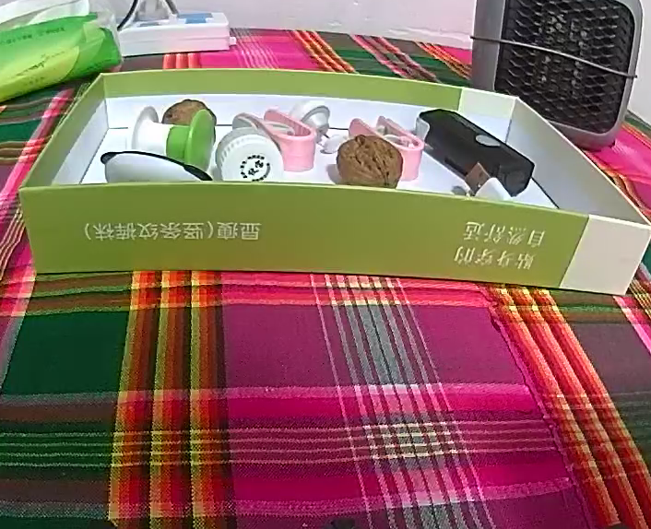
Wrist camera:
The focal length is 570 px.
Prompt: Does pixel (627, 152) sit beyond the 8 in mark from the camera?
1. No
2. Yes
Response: 2. Yes

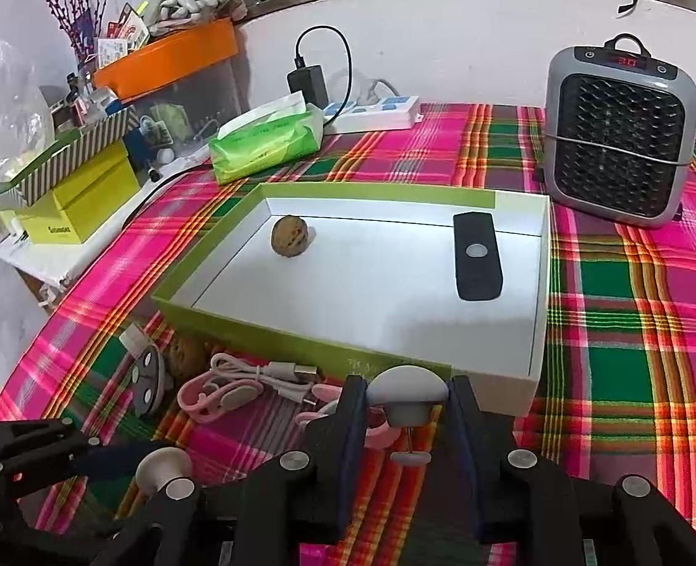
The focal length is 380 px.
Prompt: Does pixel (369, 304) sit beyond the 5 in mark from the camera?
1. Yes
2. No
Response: 1. Yes

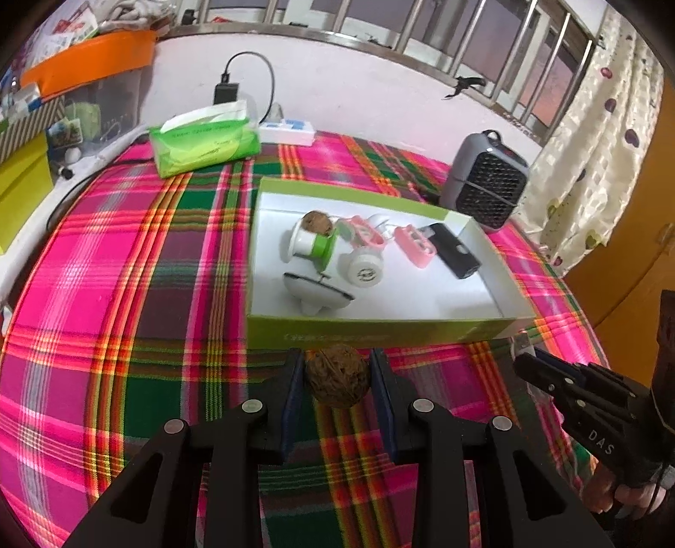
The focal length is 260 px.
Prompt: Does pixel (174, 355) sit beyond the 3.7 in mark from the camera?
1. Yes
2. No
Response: 1. Yes

